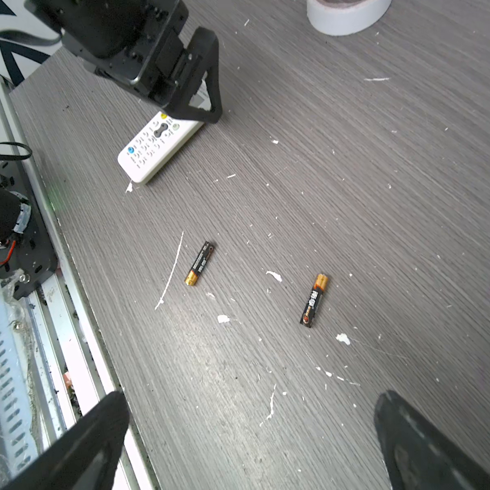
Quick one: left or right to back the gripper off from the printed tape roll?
Left
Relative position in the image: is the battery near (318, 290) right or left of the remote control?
Right
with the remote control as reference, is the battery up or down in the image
Down
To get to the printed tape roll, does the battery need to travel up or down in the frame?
Up
